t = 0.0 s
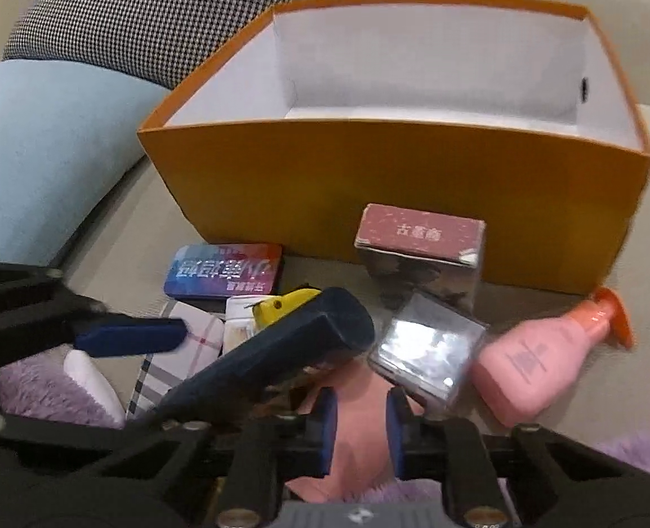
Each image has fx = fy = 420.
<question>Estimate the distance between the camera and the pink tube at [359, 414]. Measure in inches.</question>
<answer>6.6 inches</answer>
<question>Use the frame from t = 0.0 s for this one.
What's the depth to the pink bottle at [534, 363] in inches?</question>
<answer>6.7 inches</answer>
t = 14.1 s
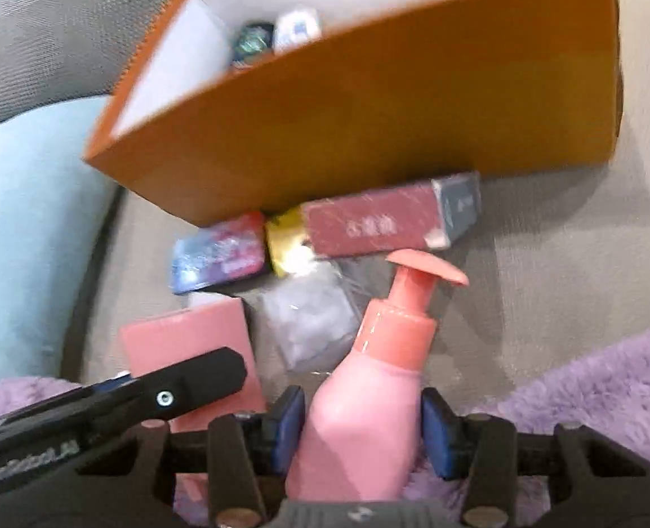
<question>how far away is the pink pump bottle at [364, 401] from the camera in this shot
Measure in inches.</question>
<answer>4.6 inches</answer>
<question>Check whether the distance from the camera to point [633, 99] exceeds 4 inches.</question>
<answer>yes</answer>
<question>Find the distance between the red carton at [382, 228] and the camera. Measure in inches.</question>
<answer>5.7 inches</answer>
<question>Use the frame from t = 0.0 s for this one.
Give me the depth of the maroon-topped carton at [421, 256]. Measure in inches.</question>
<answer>6.7 inches</answer>
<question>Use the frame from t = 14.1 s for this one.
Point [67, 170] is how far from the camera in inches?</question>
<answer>15.1 inches</answer>
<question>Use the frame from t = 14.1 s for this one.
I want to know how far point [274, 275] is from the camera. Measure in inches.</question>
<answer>9.6 inches</answer>
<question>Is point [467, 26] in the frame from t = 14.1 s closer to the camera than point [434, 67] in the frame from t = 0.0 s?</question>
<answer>yes</answer>
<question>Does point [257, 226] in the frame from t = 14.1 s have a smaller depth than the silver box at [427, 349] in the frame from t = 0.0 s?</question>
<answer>no</answer>
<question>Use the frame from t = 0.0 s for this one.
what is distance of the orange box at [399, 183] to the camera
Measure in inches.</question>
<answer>8.1 inches</answer>
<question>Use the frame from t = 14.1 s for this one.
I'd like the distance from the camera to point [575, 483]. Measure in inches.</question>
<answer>2.2 inches</answer>
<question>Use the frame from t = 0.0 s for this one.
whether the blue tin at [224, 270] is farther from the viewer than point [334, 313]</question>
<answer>yes</answer>
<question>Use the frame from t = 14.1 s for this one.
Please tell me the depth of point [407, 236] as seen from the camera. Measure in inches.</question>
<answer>5.4 inches</answer>
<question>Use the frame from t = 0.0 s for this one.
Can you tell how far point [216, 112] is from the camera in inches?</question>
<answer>12.0 inches</answer>
